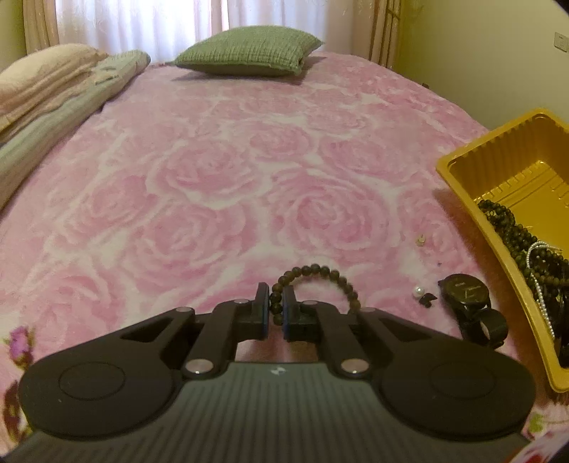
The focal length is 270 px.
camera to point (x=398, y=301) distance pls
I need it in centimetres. Around 17.5 cm.
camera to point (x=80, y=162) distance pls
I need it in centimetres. Around 34.0 cm.
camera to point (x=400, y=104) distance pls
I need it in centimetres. Around 51.4 cm.
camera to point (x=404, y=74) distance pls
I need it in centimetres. Around 171.3 cm.
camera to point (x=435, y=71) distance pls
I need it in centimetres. Around 139.5 cm.
